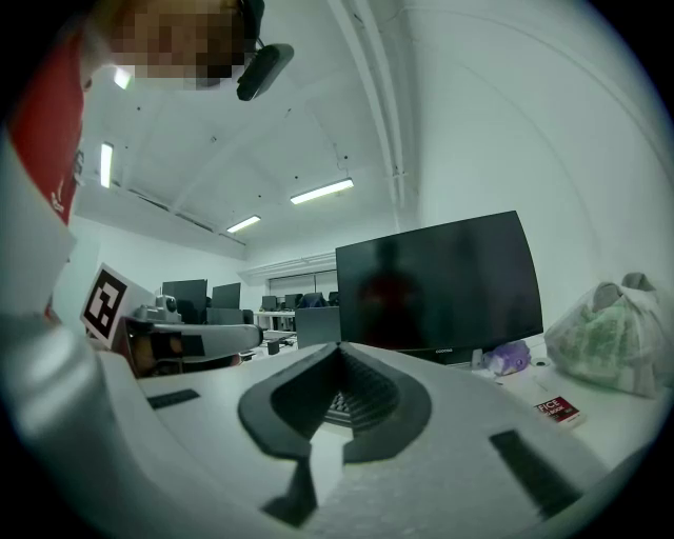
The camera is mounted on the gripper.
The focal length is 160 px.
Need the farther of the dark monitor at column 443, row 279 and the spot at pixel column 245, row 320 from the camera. The spot at pixel column 245, row 320
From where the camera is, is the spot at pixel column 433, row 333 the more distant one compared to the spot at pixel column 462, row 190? No
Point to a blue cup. No blue cup in this image
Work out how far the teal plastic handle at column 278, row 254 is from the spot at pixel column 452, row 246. Not in view
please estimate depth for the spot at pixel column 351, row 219 ~3803 mm
